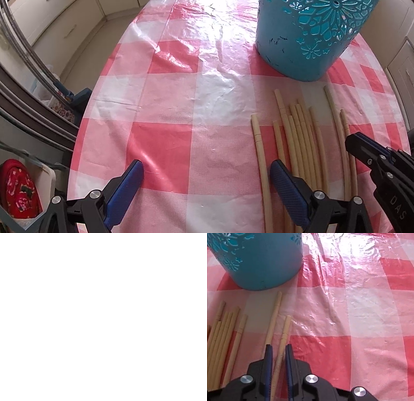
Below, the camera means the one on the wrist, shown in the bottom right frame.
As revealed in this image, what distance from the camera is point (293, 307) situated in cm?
15.3

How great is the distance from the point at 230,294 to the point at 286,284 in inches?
2.78

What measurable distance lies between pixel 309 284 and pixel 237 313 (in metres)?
0.085

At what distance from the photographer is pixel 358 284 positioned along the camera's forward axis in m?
0.163

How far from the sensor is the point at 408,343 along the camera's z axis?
4.86 inches

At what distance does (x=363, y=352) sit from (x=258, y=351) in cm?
9.2

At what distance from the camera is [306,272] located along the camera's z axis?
0.582 ft

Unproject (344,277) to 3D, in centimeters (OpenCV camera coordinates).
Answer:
(4.0, -4.5, 17.0)

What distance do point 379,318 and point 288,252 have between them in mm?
111

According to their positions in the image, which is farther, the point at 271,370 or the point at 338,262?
the point at 338,262

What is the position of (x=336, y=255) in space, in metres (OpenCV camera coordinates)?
(0.036, -0.080, 0.190)

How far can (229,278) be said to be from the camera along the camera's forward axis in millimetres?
184

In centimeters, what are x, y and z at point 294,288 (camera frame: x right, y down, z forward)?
(-1.8, -3.2, 16.6)

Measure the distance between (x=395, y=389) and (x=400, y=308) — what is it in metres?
0.081

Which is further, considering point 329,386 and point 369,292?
point 369,292

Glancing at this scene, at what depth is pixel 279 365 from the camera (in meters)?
0.123

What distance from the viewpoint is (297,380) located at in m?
0.079

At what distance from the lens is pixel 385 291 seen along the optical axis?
15.6 centimetres

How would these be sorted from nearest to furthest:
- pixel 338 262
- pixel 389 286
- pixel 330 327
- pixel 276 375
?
1. pixel 276 375
2. pixel 330 327
3. pixel 389 286
4. pixel 338 262

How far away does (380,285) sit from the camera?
161 mm

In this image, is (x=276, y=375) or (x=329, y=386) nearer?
(x=329, y=386)

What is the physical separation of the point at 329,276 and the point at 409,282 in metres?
0.104

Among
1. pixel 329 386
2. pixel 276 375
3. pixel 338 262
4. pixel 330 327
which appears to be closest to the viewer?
pixel 329 386
